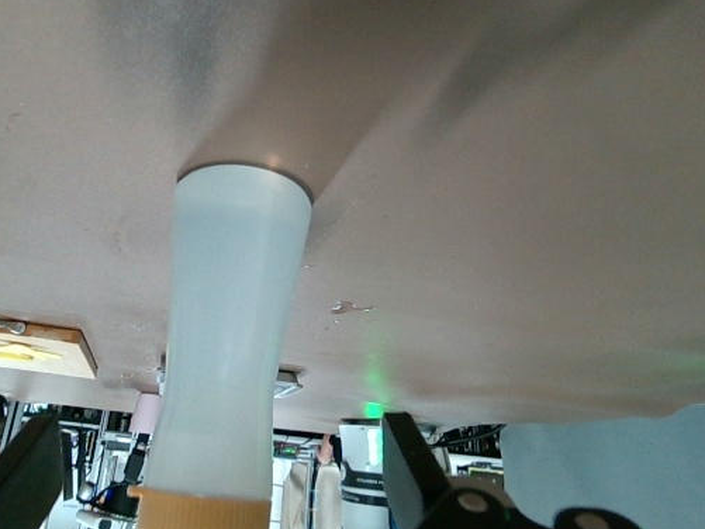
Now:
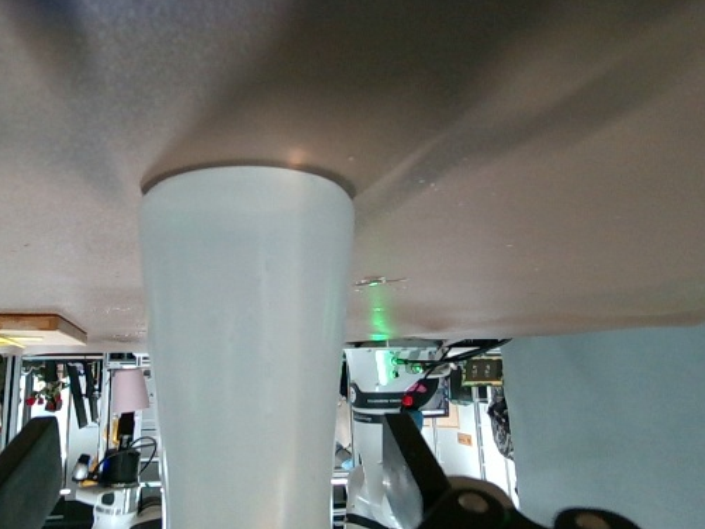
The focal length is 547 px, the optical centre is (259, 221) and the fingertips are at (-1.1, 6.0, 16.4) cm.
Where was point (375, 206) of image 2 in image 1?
[331, 213]
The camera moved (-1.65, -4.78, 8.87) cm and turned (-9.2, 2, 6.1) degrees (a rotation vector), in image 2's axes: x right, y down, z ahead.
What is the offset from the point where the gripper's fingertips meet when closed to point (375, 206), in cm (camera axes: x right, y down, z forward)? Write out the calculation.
Match in image 1: (331, 213)
Lens distortion: small
Corrected for the turn = (331, 213) rotated by (9.2, -2, -6.1) degrees = (307, 118)
Shift in y = 118 - 206 = -88 px
Pixels from centre = 118 - 221 = -103 px
Depth = (focal length × move down - pixels from centre × move ahead) / shift = (547 × (-4.78) - (-103) × 8.87) / (-88) = (-2614.66 - (-913.61)) / (-88) = -1701.05 / (-88) = 19.3 cm
Right of the camera = (x - centre x) × depth / focal length = (375 - 259) × 19.3 / 547 = 4.1 cm
Down from the camera = (y - centre y) × depth / focal length = (206 - 221) × 19.3 / 547 = -0.5 cm
Offset = (right, down, depth) - fingertips = (4.1, -0.5, 19.3) - (-1.1, 6.0, 16.4) = (5.2, -6.5, 2.9) cm
Between the fingers? no
